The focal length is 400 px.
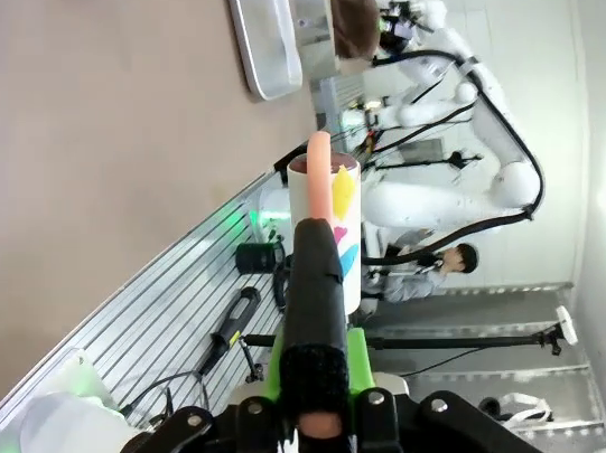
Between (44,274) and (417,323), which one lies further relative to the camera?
(417,323)

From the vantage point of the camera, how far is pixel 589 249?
322.2cm

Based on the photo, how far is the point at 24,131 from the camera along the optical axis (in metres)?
0.315

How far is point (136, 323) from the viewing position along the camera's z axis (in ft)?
2.066

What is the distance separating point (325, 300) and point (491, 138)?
0.931m

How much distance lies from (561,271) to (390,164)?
8.475ft

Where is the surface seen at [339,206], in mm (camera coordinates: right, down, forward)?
(20, -11, 219)

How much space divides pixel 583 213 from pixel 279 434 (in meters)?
4.394

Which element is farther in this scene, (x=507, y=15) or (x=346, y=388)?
(x=507, y=15)

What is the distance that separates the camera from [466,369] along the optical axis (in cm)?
336.3

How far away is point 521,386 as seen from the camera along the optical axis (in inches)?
117.94

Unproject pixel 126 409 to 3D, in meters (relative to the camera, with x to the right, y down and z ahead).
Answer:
(-0.288, 0.289, 0.562)

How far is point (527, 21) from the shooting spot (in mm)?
3042

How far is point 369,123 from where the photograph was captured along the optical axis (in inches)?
85.35

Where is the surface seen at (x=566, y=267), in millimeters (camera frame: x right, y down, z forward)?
(2883, 414, 3776)

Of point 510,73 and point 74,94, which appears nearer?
point 74,94

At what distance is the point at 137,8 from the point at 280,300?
2.878 ft

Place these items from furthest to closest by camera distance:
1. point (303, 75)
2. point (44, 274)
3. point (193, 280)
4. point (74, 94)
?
1. point (303, 75)
2. point (193, 280)
3. point (74, 94)
4. point (44, 274)

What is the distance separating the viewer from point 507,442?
7.9 centimetres

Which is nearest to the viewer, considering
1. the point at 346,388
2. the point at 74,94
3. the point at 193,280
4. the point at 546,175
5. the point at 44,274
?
the point at 346,388

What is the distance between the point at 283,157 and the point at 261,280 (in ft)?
1.122

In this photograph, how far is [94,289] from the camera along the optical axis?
1.298 ft

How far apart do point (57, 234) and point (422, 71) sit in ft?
3.027
